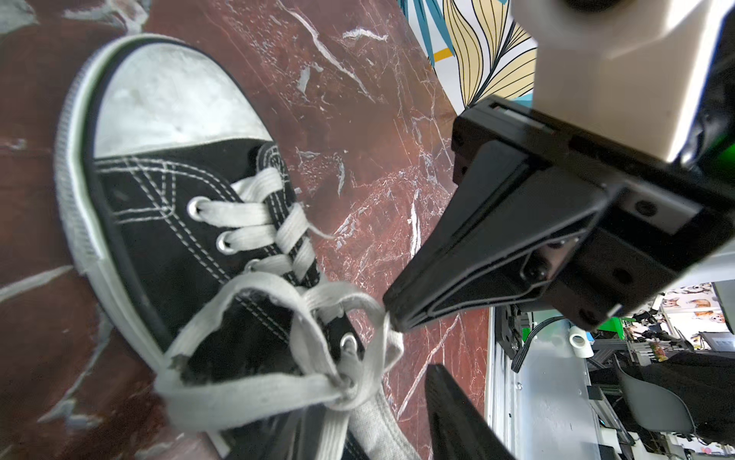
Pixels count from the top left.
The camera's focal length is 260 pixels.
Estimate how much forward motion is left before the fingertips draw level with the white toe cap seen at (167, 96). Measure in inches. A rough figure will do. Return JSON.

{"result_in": 2}

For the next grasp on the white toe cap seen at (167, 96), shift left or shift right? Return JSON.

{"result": "left"}

